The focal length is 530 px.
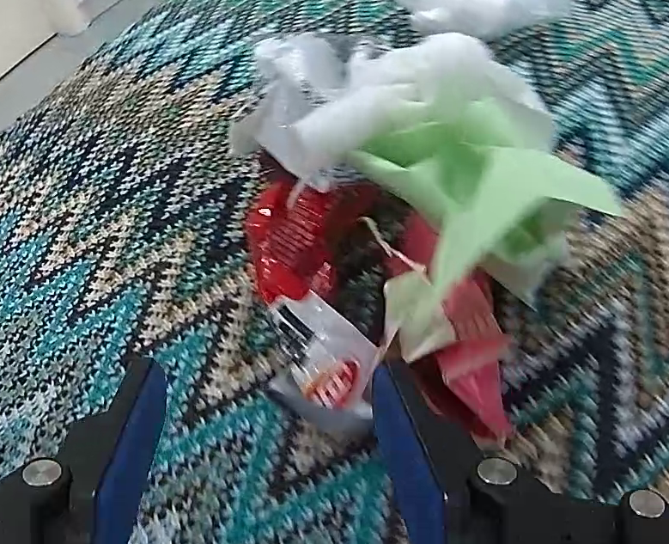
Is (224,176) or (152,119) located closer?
(224,176)

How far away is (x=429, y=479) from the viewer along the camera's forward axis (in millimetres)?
81

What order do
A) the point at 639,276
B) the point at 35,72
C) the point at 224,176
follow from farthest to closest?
1. the point at 35,72
2. the point at 224,176
3. the point at 639,276

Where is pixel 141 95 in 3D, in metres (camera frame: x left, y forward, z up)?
(0.119, 0.302, 0.110)

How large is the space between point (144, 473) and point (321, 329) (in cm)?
7.5

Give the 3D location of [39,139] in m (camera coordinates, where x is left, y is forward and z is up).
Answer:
(0.194, 0.304, 0.087)

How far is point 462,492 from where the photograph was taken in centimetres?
7.7

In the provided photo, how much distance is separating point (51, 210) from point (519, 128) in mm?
236

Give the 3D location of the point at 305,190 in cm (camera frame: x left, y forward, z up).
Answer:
(1.0, 18.4, 2.8)

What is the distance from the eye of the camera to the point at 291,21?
0.315m

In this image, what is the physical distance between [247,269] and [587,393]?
0.431ft

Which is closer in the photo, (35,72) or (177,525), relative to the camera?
(177,525)

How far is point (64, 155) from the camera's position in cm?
28.4

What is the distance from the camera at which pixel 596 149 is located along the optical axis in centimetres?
20.0

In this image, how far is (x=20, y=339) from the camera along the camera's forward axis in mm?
208

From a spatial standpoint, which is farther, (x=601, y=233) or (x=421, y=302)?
(x=601, y=233)

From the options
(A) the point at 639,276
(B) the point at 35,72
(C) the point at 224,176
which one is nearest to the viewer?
(A) the point at 639,276

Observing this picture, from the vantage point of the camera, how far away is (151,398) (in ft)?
0.338

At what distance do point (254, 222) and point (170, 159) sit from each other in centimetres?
10.2

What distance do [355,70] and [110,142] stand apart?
0.178 metres

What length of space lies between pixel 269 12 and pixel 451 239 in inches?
10.89

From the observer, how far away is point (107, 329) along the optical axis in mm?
201

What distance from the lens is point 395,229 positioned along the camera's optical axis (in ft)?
0.643
